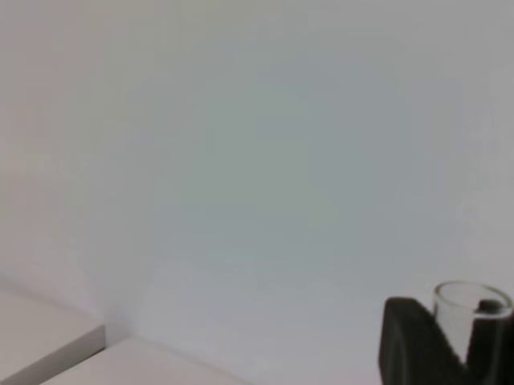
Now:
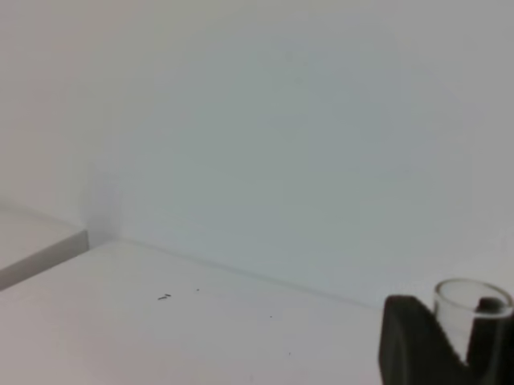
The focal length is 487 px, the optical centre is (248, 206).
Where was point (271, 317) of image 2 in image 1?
out of view
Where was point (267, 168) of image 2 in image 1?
[270, 299]
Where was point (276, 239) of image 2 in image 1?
[277, 366]
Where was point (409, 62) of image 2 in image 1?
[394, 226]
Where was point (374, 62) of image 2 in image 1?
[363, 222]
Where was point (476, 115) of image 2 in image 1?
[454, 278]
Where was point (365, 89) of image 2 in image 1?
[355, 243]
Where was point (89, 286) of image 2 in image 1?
out of view
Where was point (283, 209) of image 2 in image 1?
[283, 339]
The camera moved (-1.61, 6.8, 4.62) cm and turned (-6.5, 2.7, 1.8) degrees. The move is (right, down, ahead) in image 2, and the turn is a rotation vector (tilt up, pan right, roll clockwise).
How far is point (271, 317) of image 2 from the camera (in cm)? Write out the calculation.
Match in image 1: out of view, so can't triangulate
Depth ≈ 37.2 cm
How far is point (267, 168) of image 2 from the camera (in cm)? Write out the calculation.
Match in image 1: (270, 299)
Lens distortion: small
Without the rotation = (270, 299) rotated by (6.5, -2.7, -1.8) degrees = (249, 242)
Parallax in y = 242 - 168 = 74 px
Pixels from centre = 242 - 206 = 36 px
Depth = (focal length · move down - pixels from centre · move ahead) / parallax = (487 · 6.8 - 36 · 4.62) / 74 = (3311.6 - 166.32) / 74 = 3145.28 / 74 = 42.5 cm
